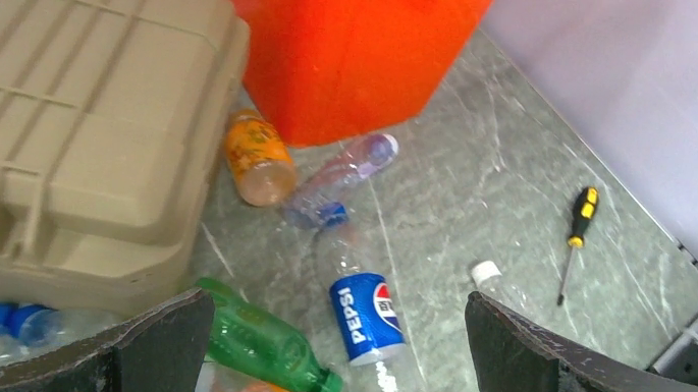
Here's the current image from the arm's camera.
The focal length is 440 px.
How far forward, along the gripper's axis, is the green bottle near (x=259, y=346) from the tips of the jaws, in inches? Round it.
3 inches
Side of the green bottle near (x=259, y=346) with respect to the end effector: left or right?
left
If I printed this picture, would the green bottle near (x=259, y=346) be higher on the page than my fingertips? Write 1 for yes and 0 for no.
0
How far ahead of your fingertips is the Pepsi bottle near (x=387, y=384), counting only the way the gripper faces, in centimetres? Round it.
9 centimetres
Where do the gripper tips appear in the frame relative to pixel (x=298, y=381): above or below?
above
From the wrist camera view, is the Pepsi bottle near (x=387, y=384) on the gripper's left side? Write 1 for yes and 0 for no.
0
